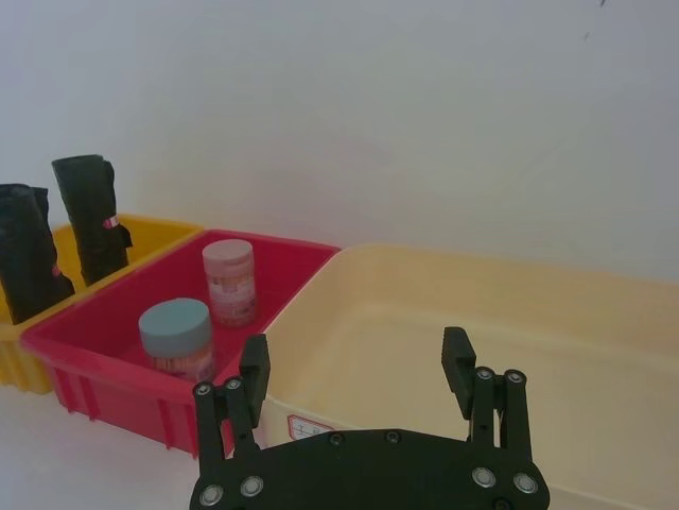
Query: Give me the depth of point column 227, row 274.
Result: about 388mm
Query: By how much does the camera's distance to point column 88, row 119 exceed its distance to point column 415, row 202?
Result: about 114mm
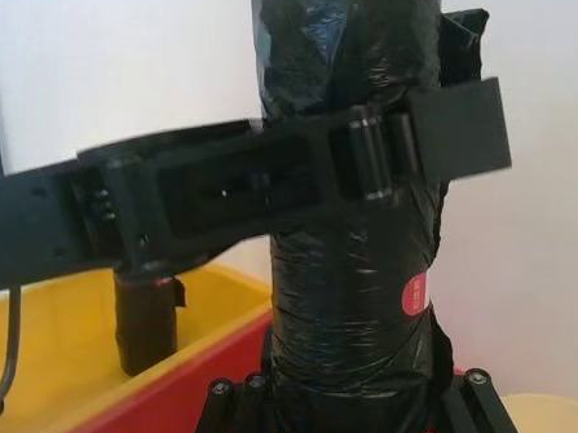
Query: Give me the depth of point column 472, row 420.
Result: about 129mm
Query: By how much does the camera's distance to point column 547, row 87 exceed its distance to point column 351, row 88?
Result: about 202mm
